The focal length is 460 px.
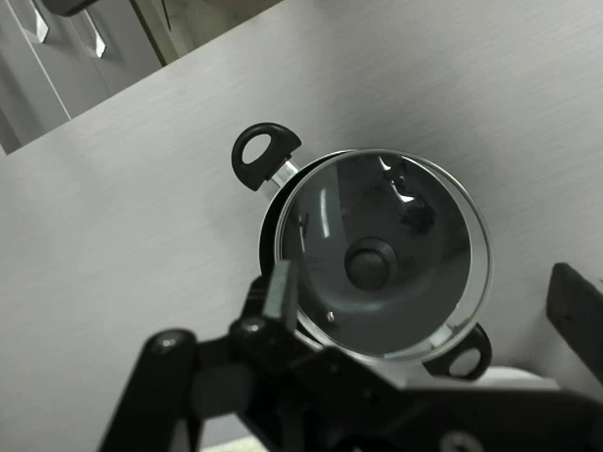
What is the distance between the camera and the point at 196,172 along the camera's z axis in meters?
0.672

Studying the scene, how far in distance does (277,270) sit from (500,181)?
517 mm

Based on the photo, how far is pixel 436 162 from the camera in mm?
599

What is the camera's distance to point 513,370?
627mm

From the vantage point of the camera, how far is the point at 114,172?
0.697 meters

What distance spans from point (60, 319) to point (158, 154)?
0.328 m

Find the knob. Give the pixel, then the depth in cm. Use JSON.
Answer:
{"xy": [367, 268], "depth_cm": 56.0}

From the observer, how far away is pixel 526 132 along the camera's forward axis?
0.568 meters

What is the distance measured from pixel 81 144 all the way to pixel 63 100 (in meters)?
0.270

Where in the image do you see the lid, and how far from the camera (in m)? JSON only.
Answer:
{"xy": [427, 239], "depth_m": 0.536}

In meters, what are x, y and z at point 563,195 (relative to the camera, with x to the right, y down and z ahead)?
(0.339, -0.040, 0.575)

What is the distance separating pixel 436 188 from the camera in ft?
1.578

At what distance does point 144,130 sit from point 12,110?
27.5 centimetres

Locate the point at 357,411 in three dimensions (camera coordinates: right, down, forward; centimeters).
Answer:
(1.0, 3.3, 8.2)

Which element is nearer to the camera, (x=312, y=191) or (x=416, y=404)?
(x=416, y=404)

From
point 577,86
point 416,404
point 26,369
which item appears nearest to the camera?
point 416,404

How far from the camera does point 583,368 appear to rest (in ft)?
2.028

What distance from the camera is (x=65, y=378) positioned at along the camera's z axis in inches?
31.44

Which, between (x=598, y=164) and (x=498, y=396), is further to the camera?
(x=598, y=164)
